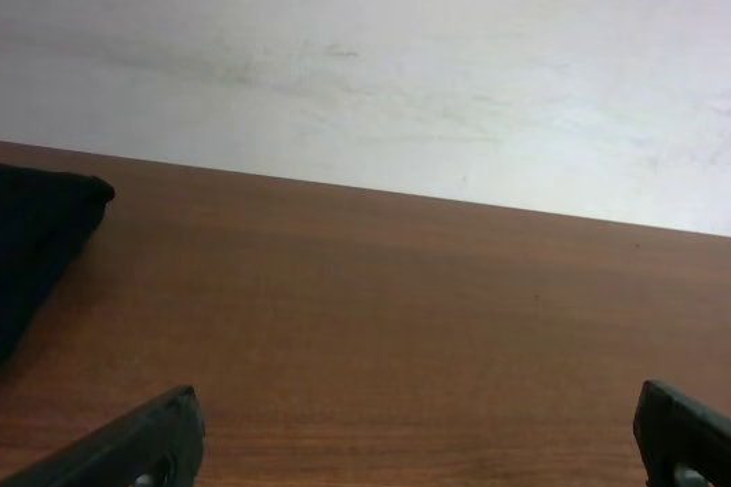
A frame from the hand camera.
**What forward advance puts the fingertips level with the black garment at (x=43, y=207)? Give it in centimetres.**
24.4

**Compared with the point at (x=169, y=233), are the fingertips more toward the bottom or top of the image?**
bottom

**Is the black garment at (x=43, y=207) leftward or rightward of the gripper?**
left

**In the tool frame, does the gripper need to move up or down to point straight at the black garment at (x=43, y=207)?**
down

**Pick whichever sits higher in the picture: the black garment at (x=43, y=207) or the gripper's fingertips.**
the black garment at (x=43, y=207)

